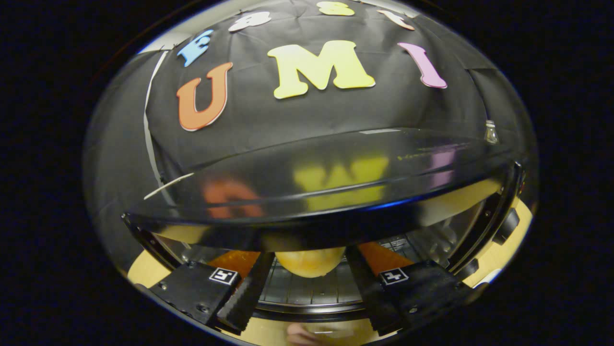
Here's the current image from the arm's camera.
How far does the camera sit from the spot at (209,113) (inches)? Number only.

16.8

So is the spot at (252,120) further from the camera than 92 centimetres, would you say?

No

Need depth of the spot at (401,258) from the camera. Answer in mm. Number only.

76

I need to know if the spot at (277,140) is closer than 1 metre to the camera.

Yes

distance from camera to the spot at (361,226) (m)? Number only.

0.049

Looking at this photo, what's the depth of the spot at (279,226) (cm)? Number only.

4.9

